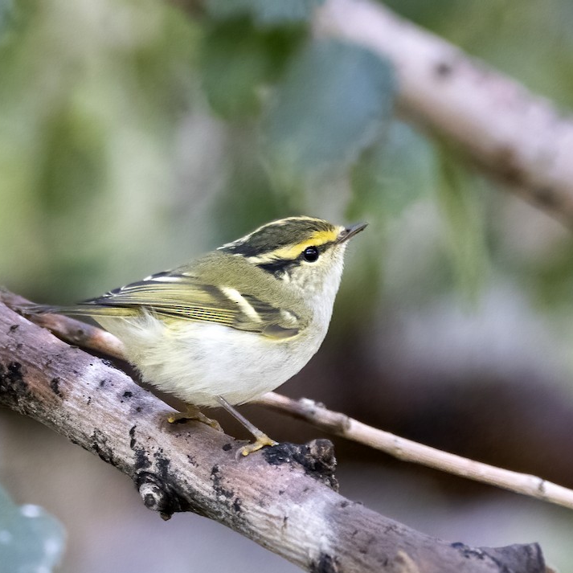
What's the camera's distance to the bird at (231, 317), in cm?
38 cm
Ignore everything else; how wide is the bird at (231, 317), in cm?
5 cm
